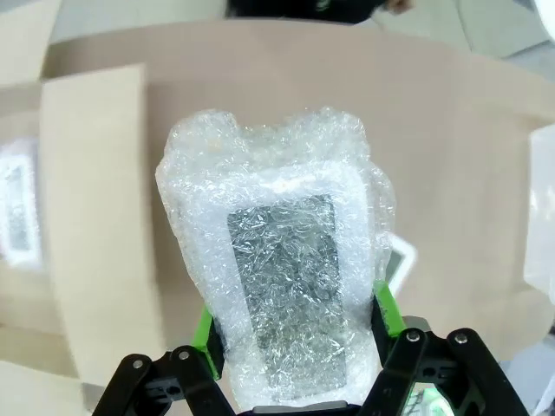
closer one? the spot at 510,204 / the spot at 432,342 the spot at 432,342
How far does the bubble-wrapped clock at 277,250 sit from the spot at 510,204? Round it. 53 centimeters
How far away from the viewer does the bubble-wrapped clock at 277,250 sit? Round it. 11 centimeters
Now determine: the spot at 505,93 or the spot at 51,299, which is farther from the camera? the spot at 505,93
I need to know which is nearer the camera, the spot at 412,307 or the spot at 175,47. the spot at 175,47
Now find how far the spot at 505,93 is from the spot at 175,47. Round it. 54 centimeters
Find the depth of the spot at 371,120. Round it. 40 centimeters
